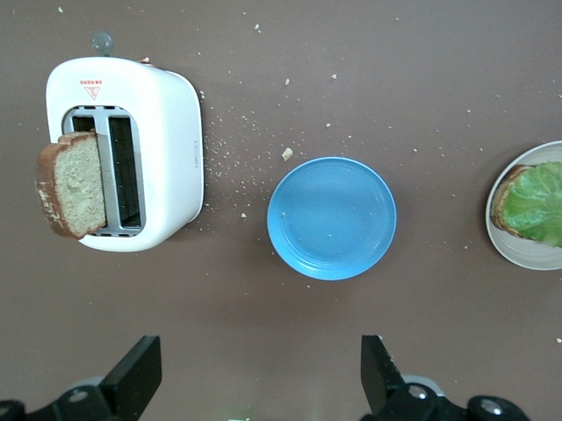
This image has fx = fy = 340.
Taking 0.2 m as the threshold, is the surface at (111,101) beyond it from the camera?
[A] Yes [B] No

[A]

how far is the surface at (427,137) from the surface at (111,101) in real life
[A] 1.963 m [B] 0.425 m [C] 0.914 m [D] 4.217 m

[B]

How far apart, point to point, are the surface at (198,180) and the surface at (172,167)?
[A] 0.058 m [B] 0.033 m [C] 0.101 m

[C]

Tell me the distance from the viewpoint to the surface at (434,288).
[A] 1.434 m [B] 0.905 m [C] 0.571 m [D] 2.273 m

[C]

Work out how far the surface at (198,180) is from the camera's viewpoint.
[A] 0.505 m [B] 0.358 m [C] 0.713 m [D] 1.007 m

[A]

